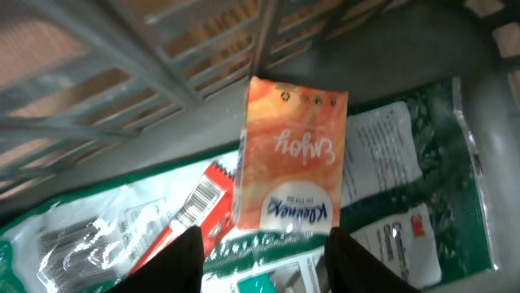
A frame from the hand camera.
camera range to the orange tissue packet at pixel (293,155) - 12.5 cm
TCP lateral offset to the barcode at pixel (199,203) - left 3.4 cm
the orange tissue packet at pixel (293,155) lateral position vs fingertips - right 1.6 cm
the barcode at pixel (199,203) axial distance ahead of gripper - 4.6 cm
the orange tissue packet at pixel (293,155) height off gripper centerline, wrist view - up 1.4 cm
